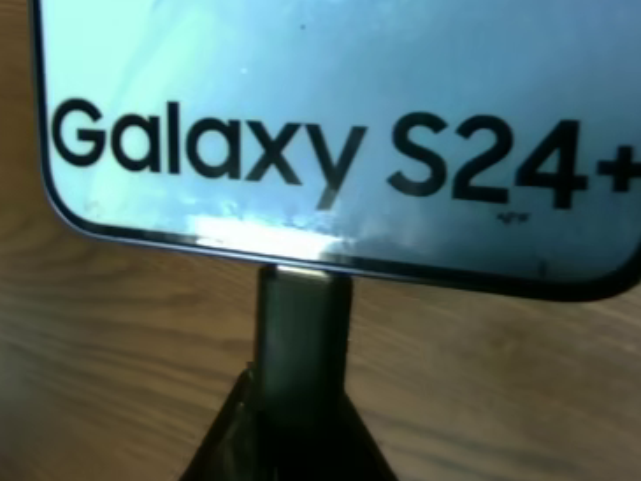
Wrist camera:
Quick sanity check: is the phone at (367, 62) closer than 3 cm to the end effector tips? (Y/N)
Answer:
N
